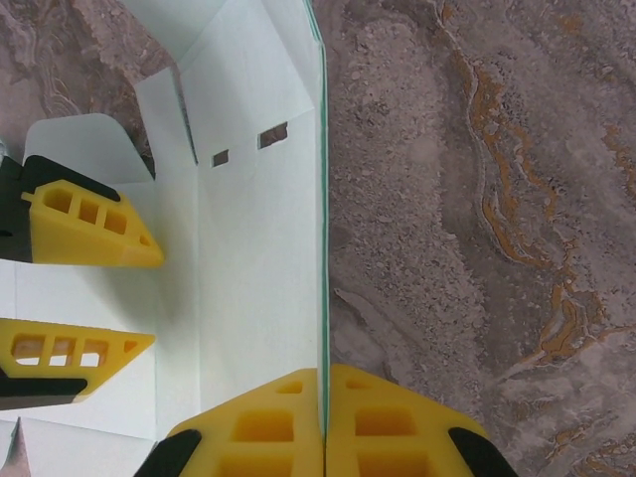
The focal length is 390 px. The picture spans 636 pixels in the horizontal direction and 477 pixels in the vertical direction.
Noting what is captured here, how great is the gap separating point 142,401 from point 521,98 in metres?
0.230

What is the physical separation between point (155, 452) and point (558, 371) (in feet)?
0.513

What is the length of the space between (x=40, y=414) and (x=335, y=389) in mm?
240

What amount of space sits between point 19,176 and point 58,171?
1.5 cm

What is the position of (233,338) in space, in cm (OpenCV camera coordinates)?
(-3.8, 4.3, 16.9)

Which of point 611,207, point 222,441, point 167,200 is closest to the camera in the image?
point 222,441

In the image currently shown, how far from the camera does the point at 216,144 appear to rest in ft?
0.580

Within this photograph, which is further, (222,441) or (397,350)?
(397,350)

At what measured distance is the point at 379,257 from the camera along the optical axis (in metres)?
0.176

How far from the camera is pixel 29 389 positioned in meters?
0.132

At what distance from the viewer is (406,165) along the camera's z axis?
0.173 meters

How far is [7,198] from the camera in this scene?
0.147 m

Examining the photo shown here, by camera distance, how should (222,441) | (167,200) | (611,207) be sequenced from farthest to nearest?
(167,200)
(611,207)
(222,441)

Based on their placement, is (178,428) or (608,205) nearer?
(178,428)

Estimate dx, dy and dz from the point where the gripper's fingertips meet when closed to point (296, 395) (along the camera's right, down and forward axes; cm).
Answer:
(-0.6, -0.4, -1.7)

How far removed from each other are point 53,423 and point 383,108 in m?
0.257

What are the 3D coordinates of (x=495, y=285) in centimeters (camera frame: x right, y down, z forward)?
(7.4, 2.0, 16.2)

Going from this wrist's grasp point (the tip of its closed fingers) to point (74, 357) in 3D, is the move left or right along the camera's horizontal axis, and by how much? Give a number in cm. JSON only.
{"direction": "left", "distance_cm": 9.6}

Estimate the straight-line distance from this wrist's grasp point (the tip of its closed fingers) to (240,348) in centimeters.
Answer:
7.9

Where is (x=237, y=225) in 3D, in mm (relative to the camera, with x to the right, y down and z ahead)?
(-35, -6, 165)

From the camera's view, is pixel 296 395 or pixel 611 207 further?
pixel 611 207

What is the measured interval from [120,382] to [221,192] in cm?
11.8

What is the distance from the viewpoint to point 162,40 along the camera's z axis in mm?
199

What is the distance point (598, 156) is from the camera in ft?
0.497

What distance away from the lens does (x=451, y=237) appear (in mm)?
167

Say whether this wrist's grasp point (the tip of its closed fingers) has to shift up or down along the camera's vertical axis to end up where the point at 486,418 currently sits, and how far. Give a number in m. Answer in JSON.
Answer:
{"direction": "down", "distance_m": 0.040}

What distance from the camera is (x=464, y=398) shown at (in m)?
0.165
